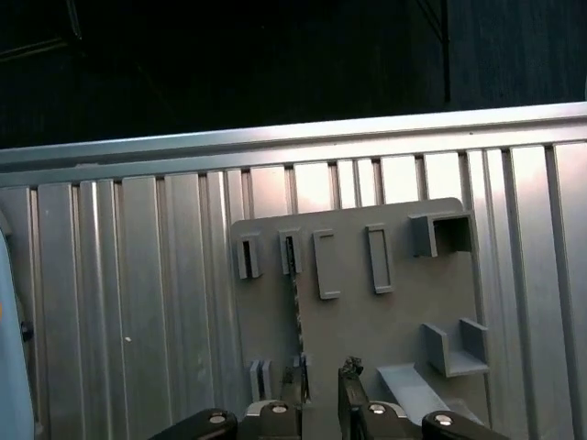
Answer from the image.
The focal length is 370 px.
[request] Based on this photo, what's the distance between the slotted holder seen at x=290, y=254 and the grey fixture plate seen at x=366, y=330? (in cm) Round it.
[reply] Estimated: 10 centimetres.
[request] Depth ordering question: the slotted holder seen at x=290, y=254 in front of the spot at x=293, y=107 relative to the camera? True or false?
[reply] true
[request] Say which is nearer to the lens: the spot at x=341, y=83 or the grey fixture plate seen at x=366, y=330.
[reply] It's the grey fixture plate seen at x=366, y=330.
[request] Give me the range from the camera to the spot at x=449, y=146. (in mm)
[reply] It's about 331 millimetres away.
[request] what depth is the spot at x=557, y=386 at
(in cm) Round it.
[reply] Estimated at 32 centimetres.
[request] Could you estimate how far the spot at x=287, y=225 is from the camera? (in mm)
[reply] I'd estimate 323 millimetres.
